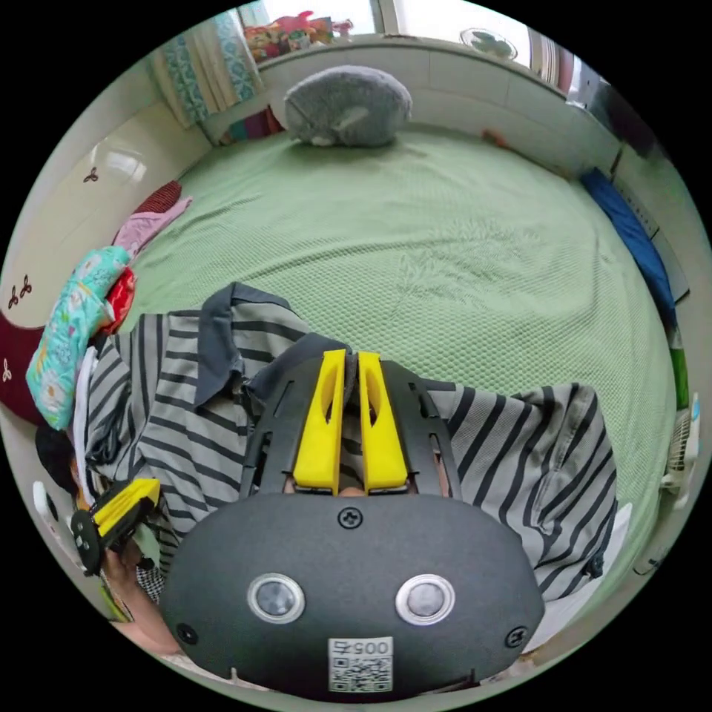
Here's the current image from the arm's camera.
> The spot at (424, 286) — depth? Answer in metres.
0.250 meters.
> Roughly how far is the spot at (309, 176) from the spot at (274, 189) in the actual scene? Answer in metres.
0.096 meters.
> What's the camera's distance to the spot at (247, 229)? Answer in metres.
0.333 meters.
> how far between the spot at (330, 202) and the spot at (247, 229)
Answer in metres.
0.175 meters.
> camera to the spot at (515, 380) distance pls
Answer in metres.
0.194 meters.
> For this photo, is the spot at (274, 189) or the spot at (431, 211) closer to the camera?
The spot at (431, 211).
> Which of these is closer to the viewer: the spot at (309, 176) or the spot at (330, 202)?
The spot at (330, 202).
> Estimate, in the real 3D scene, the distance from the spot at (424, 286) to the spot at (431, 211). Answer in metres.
0.192 meters.
